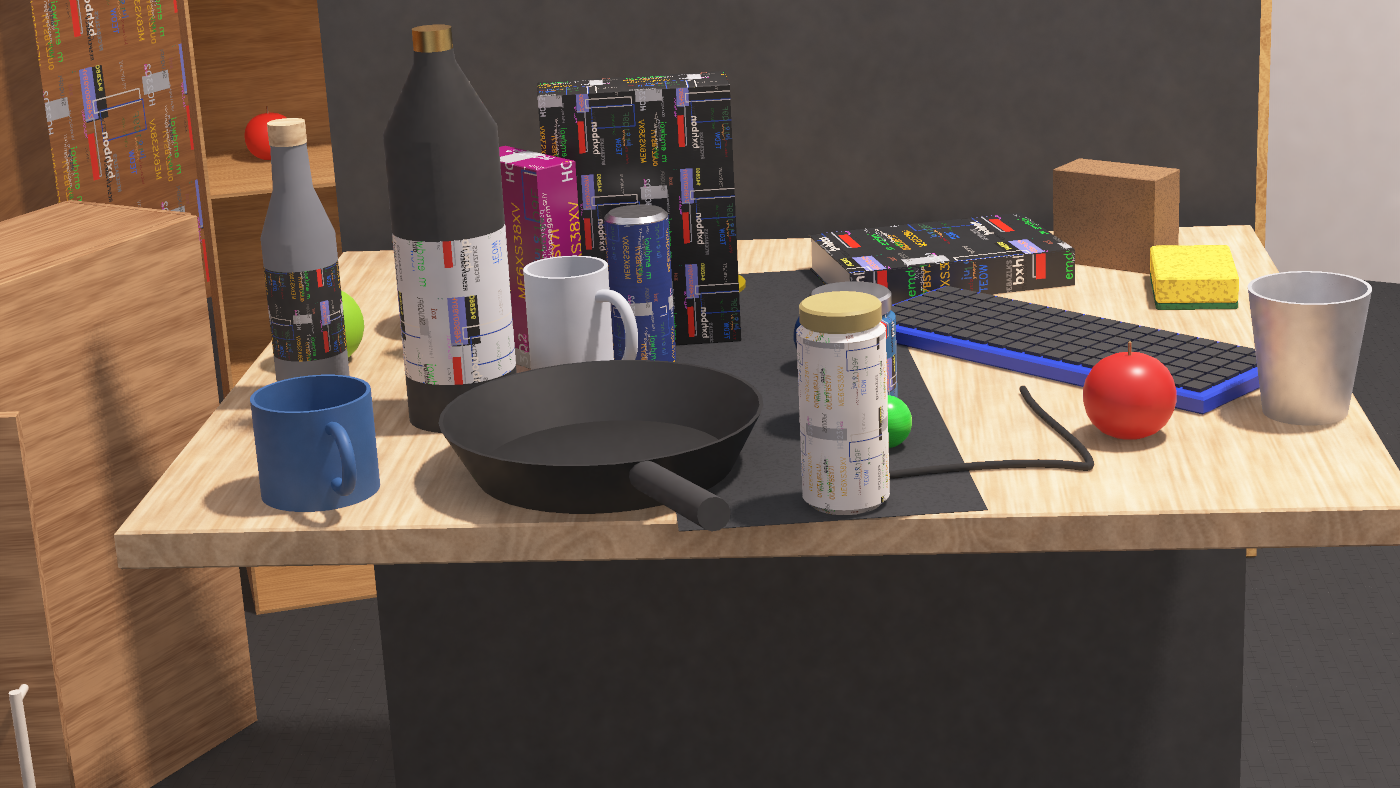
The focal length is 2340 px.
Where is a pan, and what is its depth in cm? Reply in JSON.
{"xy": [606, 431], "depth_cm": 180.9}
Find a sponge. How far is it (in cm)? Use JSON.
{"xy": [1193, 277], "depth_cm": 204.4}
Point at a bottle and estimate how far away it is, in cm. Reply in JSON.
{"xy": [301, 264], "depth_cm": 187.6}
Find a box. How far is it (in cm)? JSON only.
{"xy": [1115, 212], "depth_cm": 216.8}
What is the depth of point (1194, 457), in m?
1.705
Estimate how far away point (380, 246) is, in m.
2.428
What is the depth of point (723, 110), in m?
1.963
